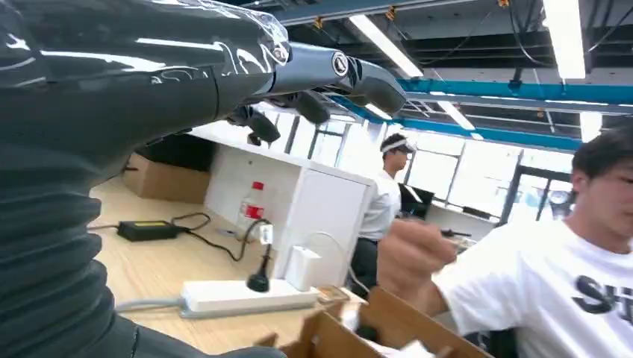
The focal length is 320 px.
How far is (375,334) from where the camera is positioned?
30.4 centimetres

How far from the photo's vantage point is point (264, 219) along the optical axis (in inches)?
31.61

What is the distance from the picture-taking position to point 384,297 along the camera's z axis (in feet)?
1.006
